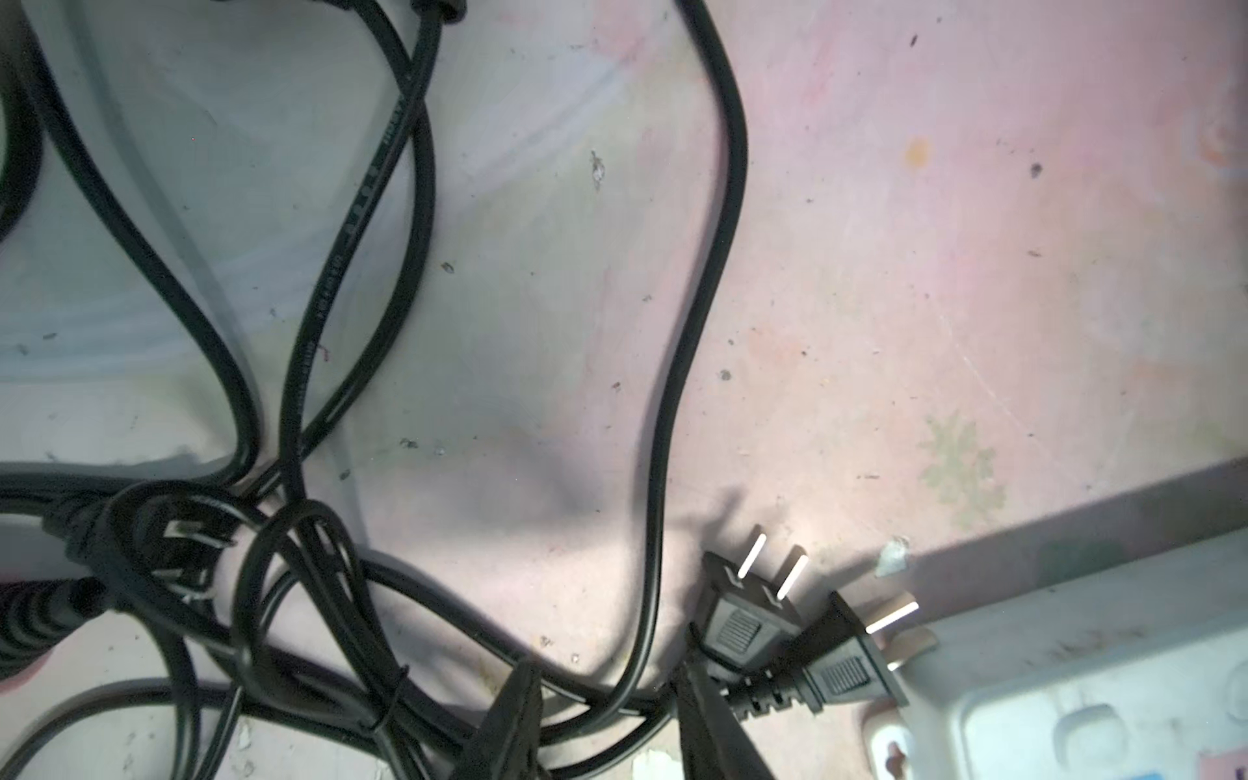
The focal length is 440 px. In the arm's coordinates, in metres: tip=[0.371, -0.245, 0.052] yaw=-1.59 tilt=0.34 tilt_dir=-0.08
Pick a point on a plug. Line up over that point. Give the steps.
Plug: pixel (747, 619)
Going straight down, the gripper lands at: (607, 581)
Offset right in the picture ≈ 0.039 m
Offset up in the picture ≈ -0.006 m
Picture right, in the arm's axes = (cos(yaw), sin(yaw)) = (cos(-1.59), sin(-1.59)) = (-0.019, -1.000)
Picture up, in the arm's axes = (-sin(yaw), cos(yaw)) = (1.000, -0.019)
Move = offset right × picture right + offset up × picture up = 0.039 × (-0.019, -1.000) + (-0.006) × (1.000, -0.019) = (-0.007, -0.039) m
Target = tip + move = (0.371, -0.245) + (-0.007, -0.039) = (0.364, -0.284) m
Length of the move = √((-0.007)² + (-0.039)²) = 0.040 m
Lined up before moving (within 0.02 m)? 0.040 ≥ 0.02, so no
